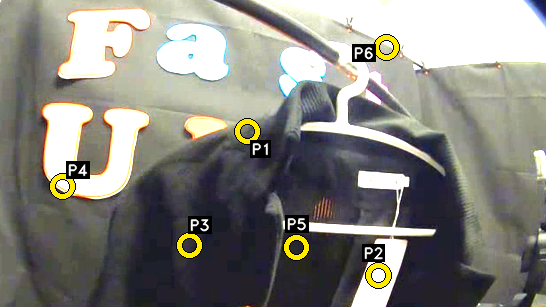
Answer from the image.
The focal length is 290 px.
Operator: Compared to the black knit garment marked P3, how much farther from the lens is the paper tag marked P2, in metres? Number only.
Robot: 0.035
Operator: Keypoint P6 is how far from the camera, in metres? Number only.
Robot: 1.185
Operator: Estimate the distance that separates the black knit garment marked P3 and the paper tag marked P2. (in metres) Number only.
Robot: 0.185
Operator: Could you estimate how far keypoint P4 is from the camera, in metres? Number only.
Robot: 0.607
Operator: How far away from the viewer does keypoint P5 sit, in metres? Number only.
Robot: 0.233
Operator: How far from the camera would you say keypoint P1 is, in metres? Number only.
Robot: 0.227
